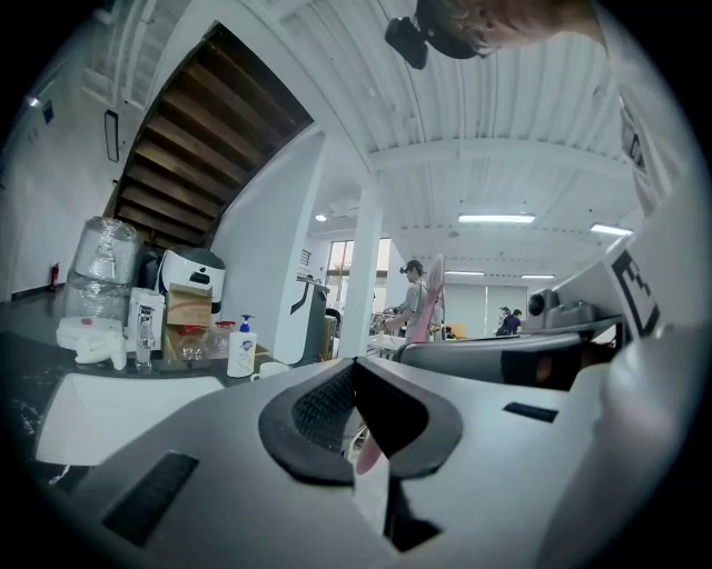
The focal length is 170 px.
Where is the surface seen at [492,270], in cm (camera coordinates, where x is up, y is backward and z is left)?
(33.0, -419.8, -409.6)

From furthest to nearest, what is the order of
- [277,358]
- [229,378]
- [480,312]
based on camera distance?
1. [480,312]
2. [277,358]
3. [229,378]

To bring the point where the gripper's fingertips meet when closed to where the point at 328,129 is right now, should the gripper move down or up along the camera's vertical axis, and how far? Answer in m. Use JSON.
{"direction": "up", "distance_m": 1.412}

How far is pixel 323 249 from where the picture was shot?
17.435 feet

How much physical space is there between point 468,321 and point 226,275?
6170 mm

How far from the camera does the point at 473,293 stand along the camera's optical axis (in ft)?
16.054

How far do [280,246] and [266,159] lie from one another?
1.061 meters

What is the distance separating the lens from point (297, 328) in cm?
141.2

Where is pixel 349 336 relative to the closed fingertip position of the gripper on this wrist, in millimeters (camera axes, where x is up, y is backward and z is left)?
(-497, -1529, 61)

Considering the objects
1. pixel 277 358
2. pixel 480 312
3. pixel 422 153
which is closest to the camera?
pixel 277 358

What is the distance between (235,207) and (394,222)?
8.621 ft

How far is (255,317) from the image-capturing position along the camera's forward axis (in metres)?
1.089

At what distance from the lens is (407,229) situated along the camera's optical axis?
11.049ft

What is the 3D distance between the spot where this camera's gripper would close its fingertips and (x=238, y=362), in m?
0.517

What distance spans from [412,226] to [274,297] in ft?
9.850

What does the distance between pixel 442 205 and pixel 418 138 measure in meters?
1.282

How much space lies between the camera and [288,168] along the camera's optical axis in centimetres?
137.3

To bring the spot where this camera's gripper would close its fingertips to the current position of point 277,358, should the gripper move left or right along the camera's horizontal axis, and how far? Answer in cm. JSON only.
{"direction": "left", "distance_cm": 50.5}

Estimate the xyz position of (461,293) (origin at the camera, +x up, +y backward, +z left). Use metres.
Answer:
(-0.414, -5.062, -3.541)

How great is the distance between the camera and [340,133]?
122.1 centimetres

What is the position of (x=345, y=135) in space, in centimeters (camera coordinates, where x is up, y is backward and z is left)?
(133.3, -123.3, 8.8)

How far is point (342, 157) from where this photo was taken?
4.908 feet

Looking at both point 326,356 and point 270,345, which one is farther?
point 326,356

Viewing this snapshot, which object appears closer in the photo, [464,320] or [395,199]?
[395,199]

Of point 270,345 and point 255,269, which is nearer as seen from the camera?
point 270,345

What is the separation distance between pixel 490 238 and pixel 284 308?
4081 mm

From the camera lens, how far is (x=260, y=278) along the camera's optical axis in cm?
114.6
